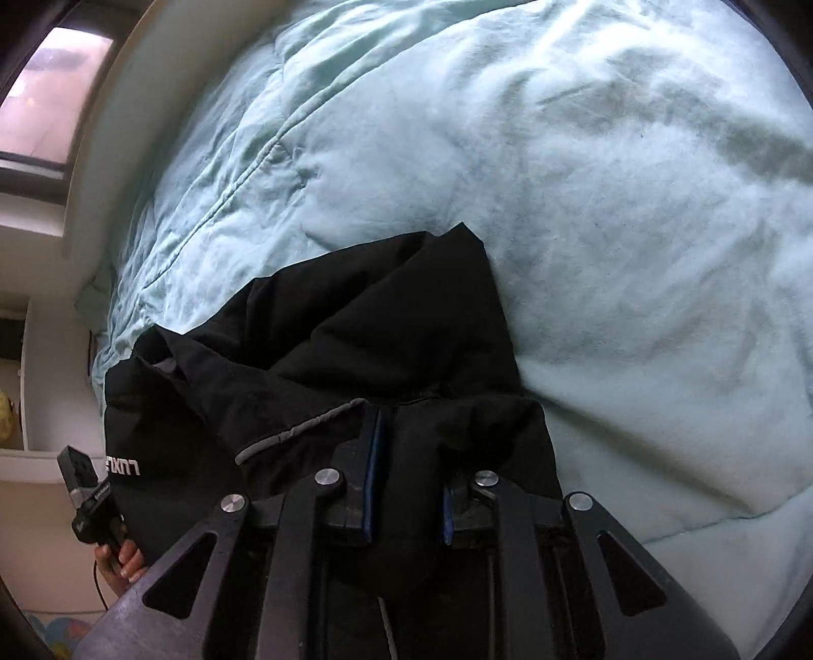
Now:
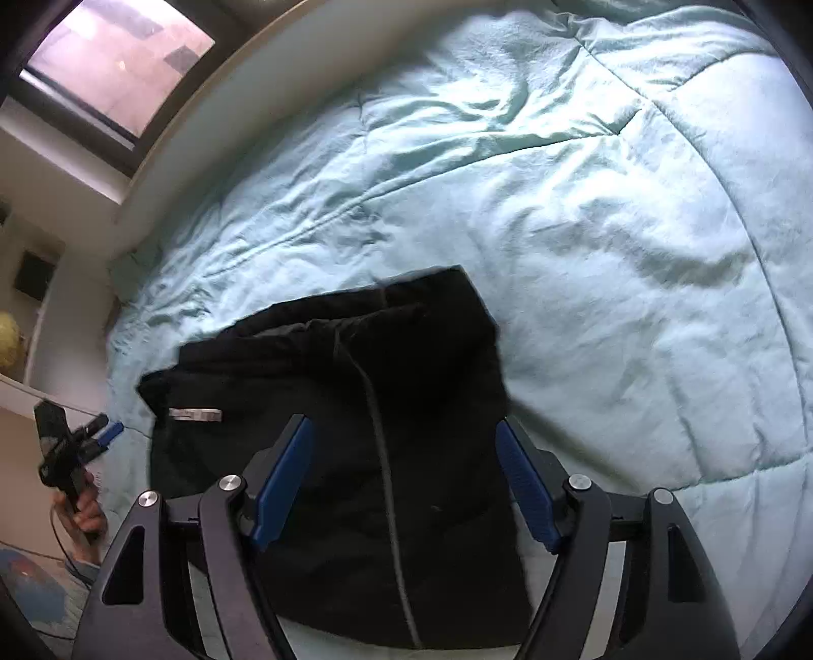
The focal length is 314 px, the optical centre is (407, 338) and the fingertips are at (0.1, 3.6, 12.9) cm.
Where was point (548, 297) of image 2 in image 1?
[599, 205]
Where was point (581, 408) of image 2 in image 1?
[681, 402]
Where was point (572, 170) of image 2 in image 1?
[574, 22]
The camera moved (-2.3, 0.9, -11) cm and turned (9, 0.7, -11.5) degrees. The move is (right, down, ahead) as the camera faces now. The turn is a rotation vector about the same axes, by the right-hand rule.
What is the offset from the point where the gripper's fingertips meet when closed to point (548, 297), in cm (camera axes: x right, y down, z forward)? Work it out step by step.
Same point in image 1: (599, 205)
Lens distortion: too large to triangulate
Estimated depth ≈ 21.6 cm
Right of the camera ≈ 10.6 cm
Down from the camera ≈ -3.0 cm
Offset = (right, down, depth) − fingertips = (10.6, -3.0, 21.6) − (0.1, 3.6, 12.9) = (10.5, -6.6, 8.7) cm
Between the fingers? no
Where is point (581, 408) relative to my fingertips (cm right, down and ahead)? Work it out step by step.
Same point in image 1: (681, 402)
Lens distortion: too large to triangulate
Estimated depth ≈ 18.7 cm
Right of the camera ≈ 11.9 cm
Down from the camera ≈ 4.8 cm
Offset = (right, down, depth) − fingertips = (11.9, 4.8, 18.7) − (0.1, 3.6, 12.9) = (11.8, 1.2, 5.8) cm
Between the fingers? no
